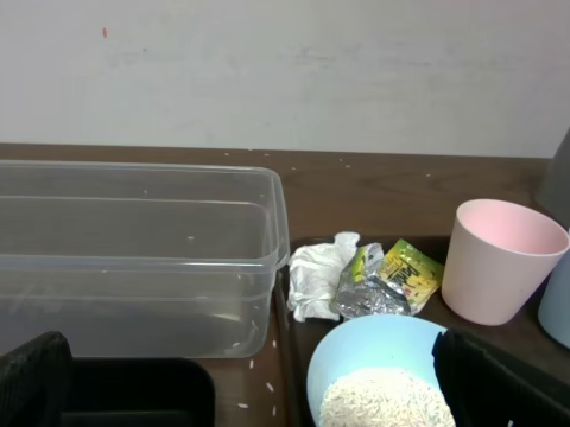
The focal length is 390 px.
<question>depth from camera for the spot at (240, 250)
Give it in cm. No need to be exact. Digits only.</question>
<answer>36</answer>
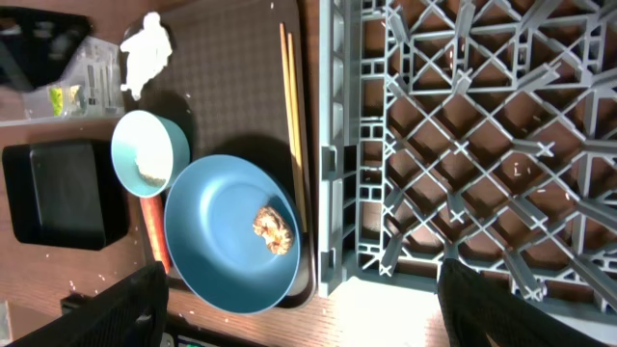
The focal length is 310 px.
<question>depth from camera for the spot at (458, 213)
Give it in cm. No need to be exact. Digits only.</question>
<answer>27</answer>
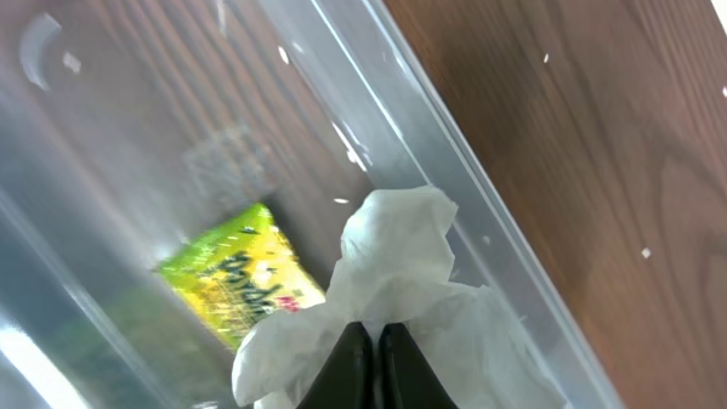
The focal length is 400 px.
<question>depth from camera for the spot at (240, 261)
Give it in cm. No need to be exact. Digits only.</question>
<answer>20</answer>
